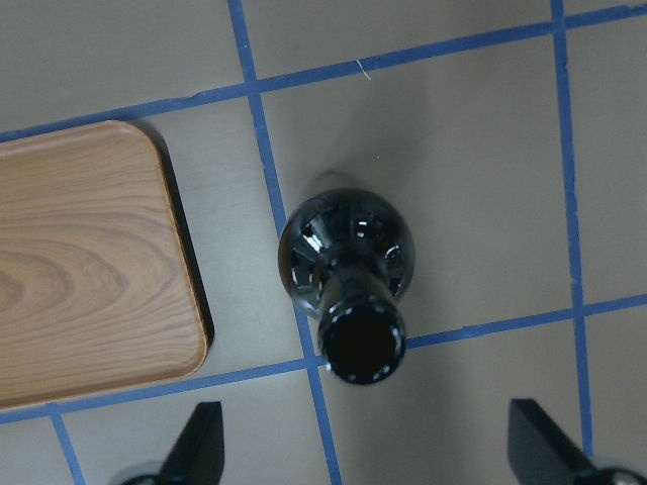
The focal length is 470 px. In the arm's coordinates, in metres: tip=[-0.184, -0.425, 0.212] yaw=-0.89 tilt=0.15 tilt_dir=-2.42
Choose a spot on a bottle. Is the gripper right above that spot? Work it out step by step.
Bottle: pixel (360, 287)
Where the gripper would land: (355, 356)
Error right in the image ≈ 0.003 m
Error up in the image ≈ 0.025 m
Image right, in the arm's axes = (cos(yaw), sin(yaw)) = (cos(-0.89), sin(-0.89)) = (0.629, -0.777)
Image up, in the arm's axes = (-sin(yaw), cos(yaw)) = (0.777, 0.629)
Move = error right · image right + error up · image up = 0.003 · (0.629, -0.777) + 0.025 · (0.777, 0.629) = (0.021, 0.013) m
Goal = tip + move = (-0.184, -0.425) + (0.021, 0.013) = (-0.163, -0.412) m
Length of the move = √(0.021² + 0.013²) = 0.025 m
Lined up (within 0.02 m)? 0.025 ≥ 0.02, so no
